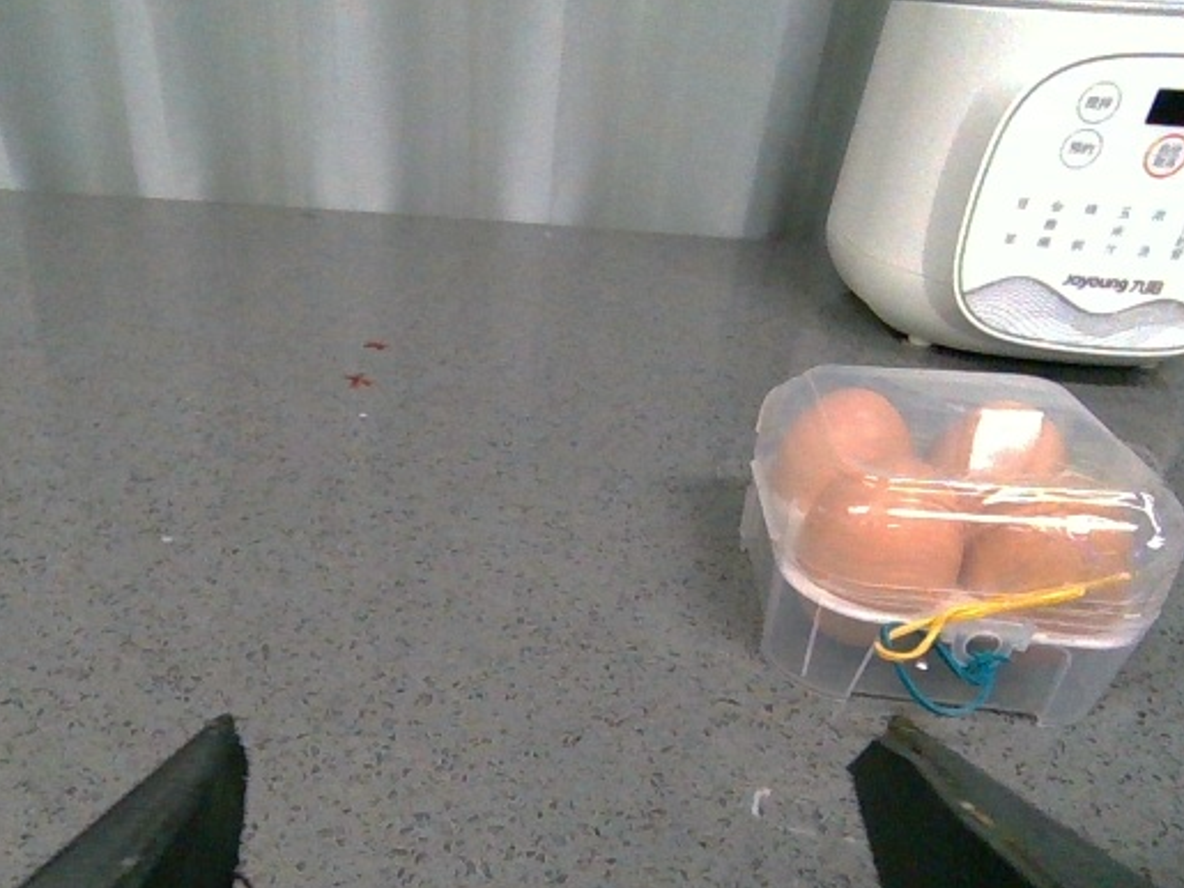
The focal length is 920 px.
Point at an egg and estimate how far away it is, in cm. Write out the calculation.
Location: (849, 433)
Endpoints: (774, 471), (898, 411)
Span in the image = sqrt((898 - 774)^2 + (471 - 411)^2) = 138 px
Physical span: about 4.2 cm
Depth = focal length * physical span / span in the image = 920 * 4.2 / 138 = 28.0 cm
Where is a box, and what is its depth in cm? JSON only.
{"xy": [962, 502], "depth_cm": 23.8}
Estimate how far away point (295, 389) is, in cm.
42.7
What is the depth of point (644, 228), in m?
0.732
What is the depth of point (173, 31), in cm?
68.0
